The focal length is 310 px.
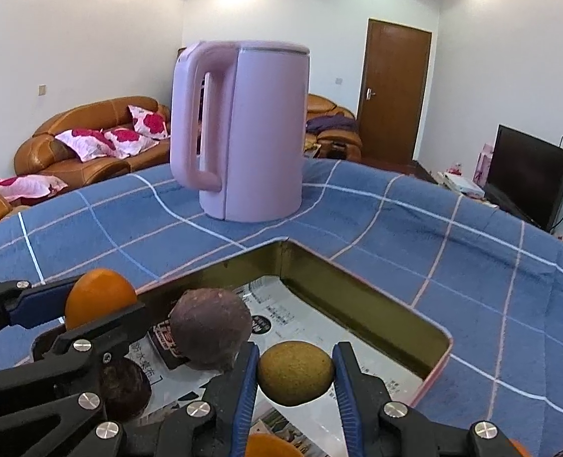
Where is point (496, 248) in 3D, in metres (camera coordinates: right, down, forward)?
(0.237, 0.014, 0.278)

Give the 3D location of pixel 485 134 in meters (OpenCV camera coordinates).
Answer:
(1.665, -0.849, 2.056)

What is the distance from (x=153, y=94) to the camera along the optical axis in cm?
348.0

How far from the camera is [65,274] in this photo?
0.798 feet

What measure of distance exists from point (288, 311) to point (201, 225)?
6.76 inches

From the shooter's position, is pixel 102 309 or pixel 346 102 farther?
pixel 346 102

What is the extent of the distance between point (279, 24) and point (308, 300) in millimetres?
4361

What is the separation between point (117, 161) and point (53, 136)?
674 millimetres

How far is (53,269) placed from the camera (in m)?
0.24

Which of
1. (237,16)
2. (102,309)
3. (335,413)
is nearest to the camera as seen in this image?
(102,309)

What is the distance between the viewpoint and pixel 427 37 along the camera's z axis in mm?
3267

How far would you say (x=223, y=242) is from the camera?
12.30 inches

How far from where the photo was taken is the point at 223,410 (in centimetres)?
7.1

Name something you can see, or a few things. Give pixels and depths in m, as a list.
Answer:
- tray (370, 322): 0.195 m
- large purple fruit (210, 330): 0.156 m
- brownish-green round fruit (296, 373): 0.097 m

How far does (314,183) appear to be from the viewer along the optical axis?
43.5 centimetres

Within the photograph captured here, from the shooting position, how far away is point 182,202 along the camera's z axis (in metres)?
0.40

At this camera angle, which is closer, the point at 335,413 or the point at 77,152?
the point at 335,413

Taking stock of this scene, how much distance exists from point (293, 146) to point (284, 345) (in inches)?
11.14
